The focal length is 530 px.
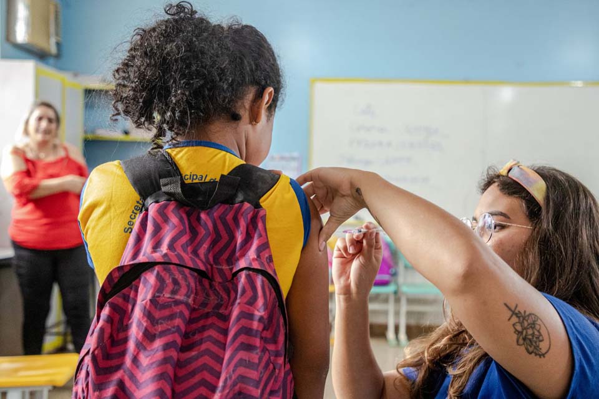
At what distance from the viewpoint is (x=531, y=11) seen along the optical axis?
4.70 m

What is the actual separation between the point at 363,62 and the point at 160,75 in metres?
4.08

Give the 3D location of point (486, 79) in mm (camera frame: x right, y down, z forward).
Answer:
(1650, -1060, 4715)

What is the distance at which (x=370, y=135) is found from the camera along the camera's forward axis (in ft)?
15.1

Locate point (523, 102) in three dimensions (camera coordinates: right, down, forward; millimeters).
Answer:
(1920, -830, 4570)

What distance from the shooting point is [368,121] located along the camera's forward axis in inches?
181

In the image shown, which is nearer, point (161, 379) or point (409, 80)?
point (161, 379)

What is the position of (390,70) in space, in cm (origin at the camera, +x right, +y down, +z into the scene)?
(82, -116, 477)

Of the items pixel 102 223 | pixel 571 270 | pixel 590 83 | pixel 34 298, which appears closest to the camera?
pixel 102 223

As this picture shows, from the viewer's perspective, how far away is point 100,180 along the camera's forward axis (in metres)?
0.86

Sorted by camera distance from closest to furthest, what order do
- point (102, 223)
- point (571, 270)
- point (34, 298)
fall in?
point (102, 223) → point (571, 270) → point (34, 298)

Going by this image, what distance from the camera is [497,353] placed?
0.79 metres

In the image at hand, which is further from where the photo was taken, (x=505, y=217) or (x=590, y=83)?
(x=590, y=83)

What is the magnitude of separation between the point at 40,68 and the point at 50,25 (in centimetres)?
85

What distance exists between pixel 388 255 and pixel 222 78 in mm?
3686

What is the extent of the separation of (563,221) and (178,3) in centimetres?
84

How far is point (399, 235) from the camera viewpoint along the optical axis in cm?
83

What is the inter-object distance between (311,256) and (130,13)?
14.8 ft

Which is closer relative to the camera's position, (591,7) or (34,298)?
(34,298)

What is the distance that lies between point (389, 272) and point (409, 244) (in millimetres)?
3597

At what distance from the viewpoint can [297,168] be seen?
4781mm

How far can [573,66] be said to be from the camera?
185 inches

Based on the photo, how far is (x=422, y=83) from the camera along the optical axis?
461cm
